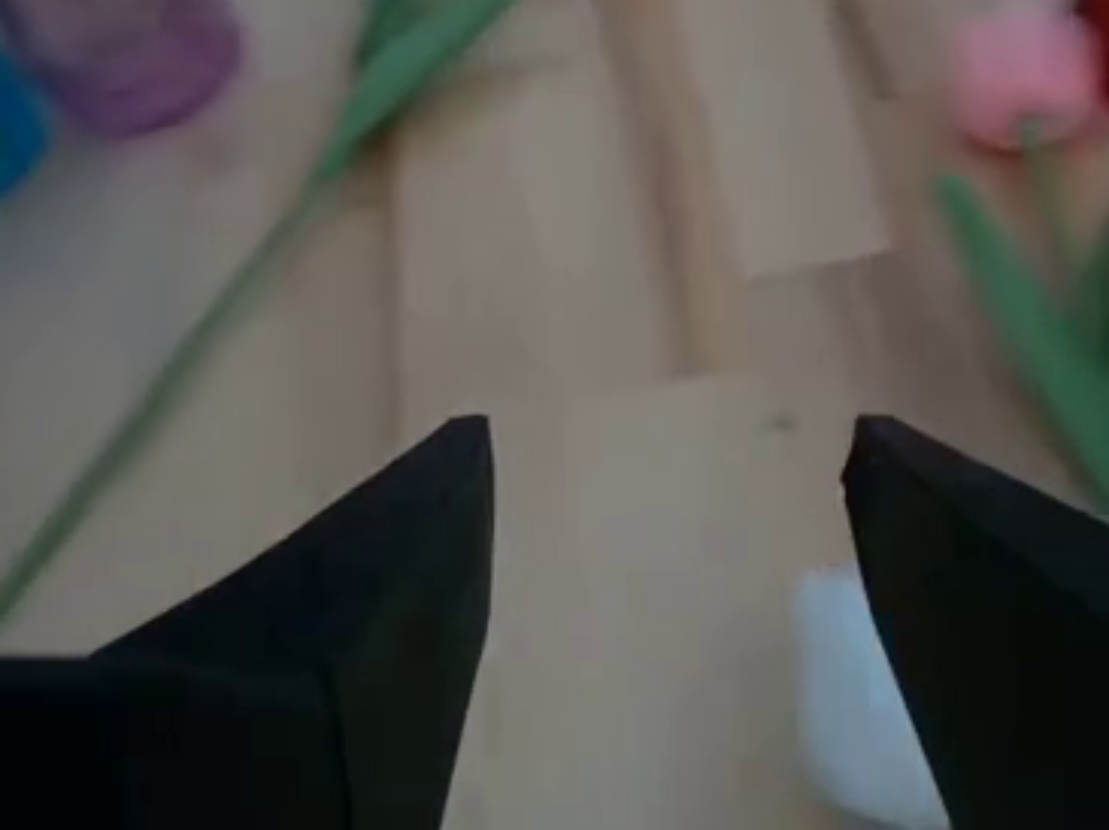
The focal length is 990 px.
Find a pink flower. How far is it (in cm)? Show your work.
Position in the image: (1022, 68)
Opposite edges: (953, 95), (1099, 56)
Size in the image = √((1099 − 953)² + (95 − 56)²) = 151 px
True size ≈ 3.6 cm
Distance = focal length × true size / size in the image = 990 × 3.6 / 151 = 23.6 cm
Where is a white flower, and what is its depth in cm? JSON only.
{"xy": [852, 707], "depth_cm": 20.0}
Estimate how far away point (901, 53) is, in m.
0.286
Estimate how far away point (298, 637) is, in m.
0.060
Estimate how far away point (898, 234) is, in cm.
25.5
